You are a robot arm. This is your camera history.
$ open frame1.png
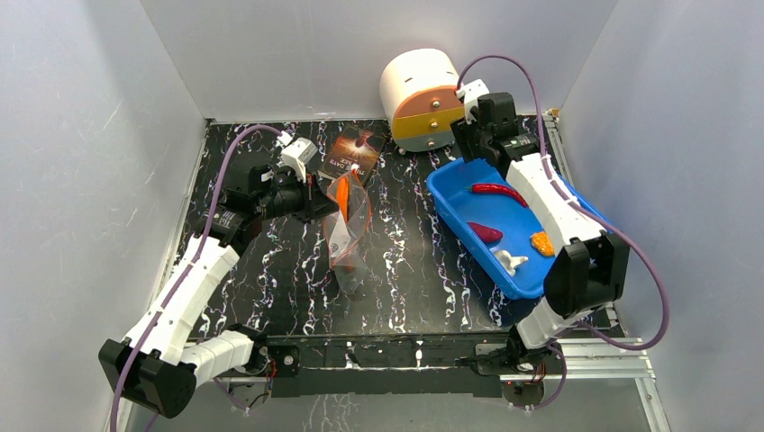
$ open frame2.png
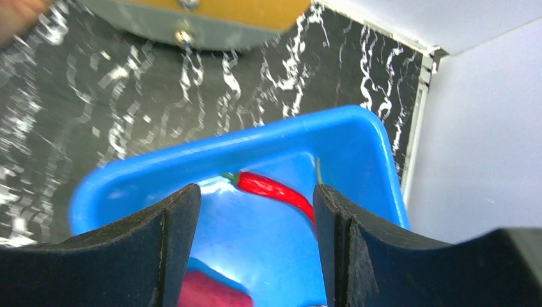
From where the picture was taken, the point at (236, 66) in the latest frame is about 0.39 m away.
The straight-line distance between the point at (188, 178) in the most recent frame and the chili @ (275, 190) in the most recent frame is 0.11 m.
